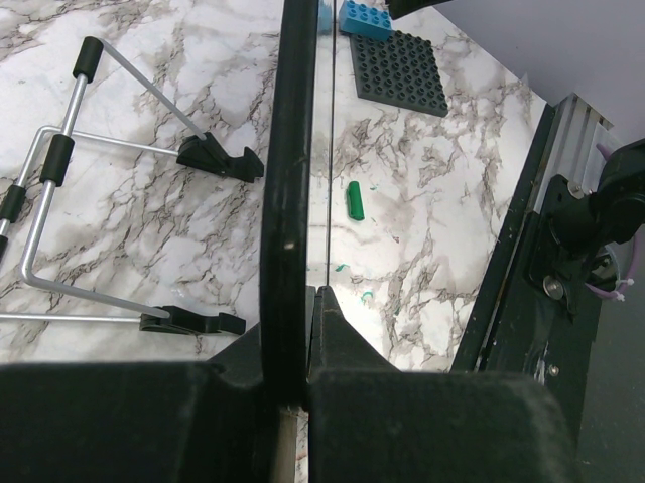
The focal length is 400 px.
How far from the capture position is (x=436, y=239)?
17.02 inches

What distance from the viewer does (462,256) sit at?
0.437 metres

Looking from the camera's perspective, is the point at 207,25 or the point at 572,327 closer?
the point at 207,25

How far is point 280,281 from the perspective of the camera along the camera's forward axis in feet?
0.217

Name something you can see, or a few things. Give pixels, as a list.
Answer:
- wire stand (57,159)

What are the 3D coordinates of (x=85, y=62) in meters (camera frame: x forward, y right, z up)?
(0.222, -0.137, 0.105)

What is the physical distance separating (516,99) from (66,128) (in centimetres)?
61.0

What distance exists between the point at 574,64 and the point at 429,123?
0.327 meters

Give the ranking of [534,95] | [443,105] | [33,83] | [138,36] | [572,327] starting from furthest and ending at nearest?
1. [534,95]
2. [443,105]
3. [572,327]
4. [138,36]
5. [33,83]

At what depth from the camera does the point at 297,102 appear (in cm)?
7.1

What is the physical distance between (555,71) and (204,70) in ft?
1.893

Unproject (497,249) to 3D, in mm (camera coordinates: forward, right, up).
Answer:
(463, 203, -3)

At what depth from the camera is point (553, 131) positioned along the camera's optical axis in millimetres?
610

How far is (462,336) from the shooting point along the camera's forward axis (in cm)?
39.7

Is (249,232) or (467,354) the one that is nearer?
(249,232)

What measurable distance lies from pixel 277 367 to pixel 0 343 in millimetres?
275

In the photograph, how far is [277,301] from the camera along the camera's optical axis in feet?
0.220

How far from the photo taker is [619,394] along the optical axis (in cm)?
44.4
